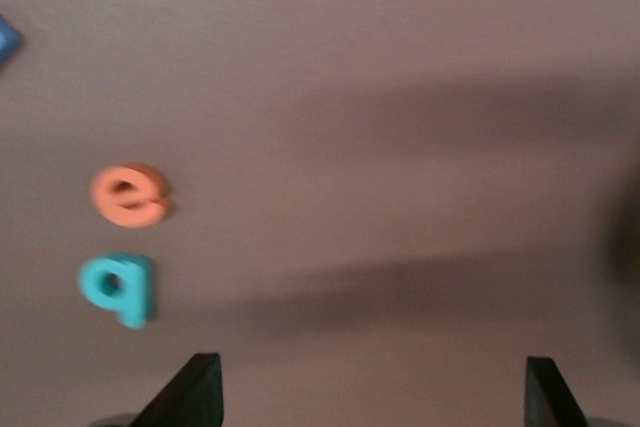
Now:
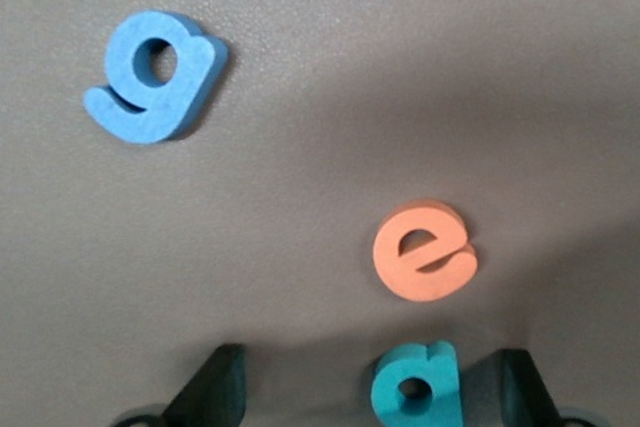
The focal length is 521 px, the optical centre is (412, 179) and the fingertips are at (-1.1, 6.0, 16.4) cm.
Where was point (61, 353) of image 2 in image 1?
out of view
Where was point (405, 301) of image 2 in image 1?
[112, 224]
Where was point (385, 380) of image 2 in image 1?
[91, 271]
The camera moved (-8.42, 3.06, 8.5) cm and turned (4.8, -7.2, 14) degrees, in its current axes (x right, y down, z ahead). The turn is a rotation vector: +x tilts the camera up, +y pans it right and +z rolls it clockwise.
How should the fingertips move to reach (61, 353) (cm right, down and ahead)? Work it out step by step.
Match in image 1: out of view, so can't triangulate
Depth by eye ~ 14.9 cm
Right of the camera ~ -10.2 cm
Down from the camera ~ 5.1 cm
From the fingertips = (right, down, depth) - fingertips = (-10.2, 5.1, 14.9) - (-1.1, 6.0, 16.4) = (-9.1, -0.9, -1.5) cm
Is that point where the fingertips would close? no
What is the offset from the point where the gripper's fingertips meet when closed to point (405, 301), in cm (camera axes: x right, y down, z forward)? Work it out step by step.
Match in image 1: (112, 224)
Lens distortion: small
With the camera's turn undone = (112, 224) rotated by (-4.8, 7.2, -14) degrees = (213, 325)
Parallax in x = 213 - 405 = -192 px
Pixels from centre = 213 - 412 = -199 px
Depth = (focal length * move right - pixels from centre * move ahead) / parallax = (521 * (-8.42) - (-199) * 8.5) / (-192) = (-4386.82 - (-1691.5)) / (-192) = -2695.32 / (-192) = 14.0 cm
Right of the camera = (x - centre x) * depth / focal length = (405 - 412) * 14.0 / 521 = -0.2 cm
Down from the camera = (y - centre y) * depth / focal length = (301 - 179) * 14.0 / 521 = 3.3 cm
From the fingertips = (right, down, depth) - fingertips = (-0.2, 3.3, 14.0) - (-1.1, 6.0, 16.4) = (0.9, -2.7, -2.4) cm
Is that point where the fingertips would close? no
